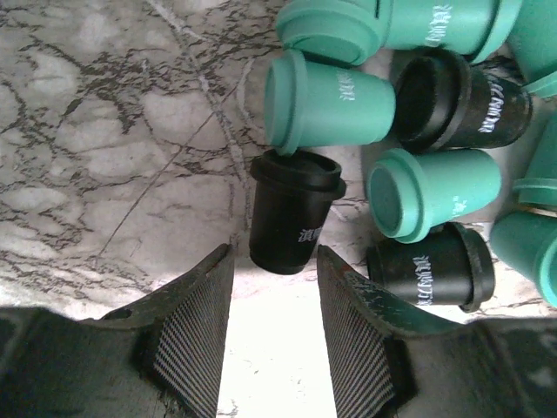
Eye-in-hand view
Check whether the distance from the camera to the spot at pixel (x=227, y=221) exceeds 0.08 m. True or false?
true
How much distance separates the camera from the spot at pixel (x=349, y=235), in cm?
approximately 15.3 cm
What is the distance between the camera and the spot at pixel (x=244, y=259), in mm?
approximately 154 mm
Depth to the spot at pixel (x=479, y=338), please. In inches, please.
approximately 1.4 in
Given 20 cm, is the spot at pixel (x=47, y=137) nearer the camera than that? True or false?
true
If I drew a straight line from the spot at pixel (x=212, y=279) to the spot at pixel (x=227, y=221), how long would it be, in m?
approximately 0.045 m
